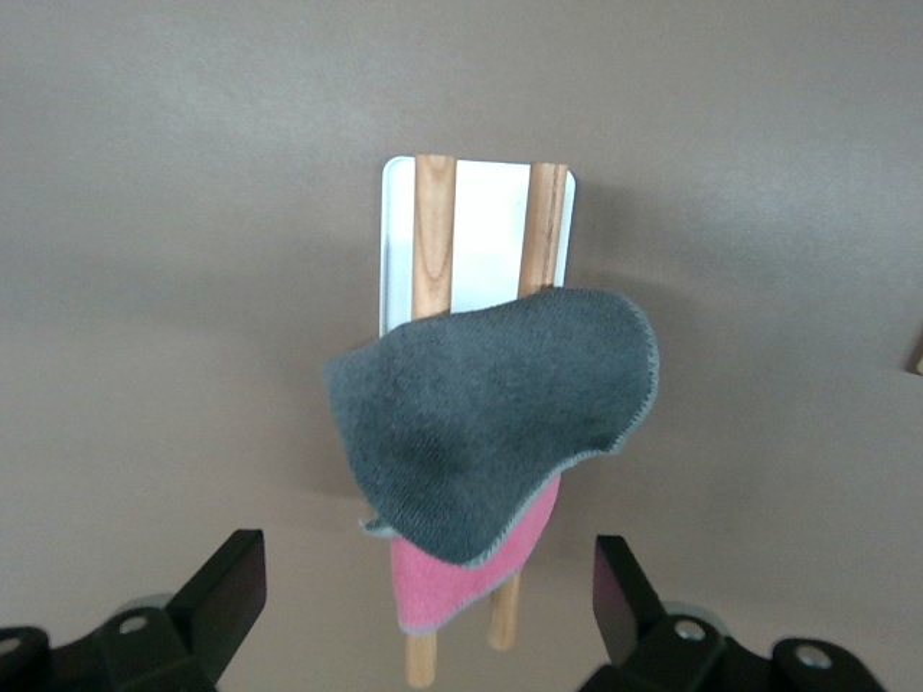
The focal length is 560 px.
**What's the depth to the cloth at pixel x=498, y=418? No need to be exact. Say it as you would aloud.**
twenty-one centimetres

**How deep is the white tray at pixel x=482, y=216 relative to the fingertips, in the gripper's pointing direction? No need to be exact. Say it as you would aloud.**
sixteen centimetres

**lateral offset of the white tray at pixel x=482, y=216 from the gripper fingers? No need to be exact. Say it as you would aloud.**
right two centimetres

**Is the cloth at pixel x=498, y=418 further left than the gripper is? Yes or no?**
no

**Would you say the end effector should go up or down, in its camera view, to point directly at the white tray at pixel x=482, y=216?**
up

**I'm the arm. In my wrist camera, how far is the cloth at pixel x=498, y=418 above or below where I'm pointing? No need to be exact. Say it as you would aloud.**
up three centimetres

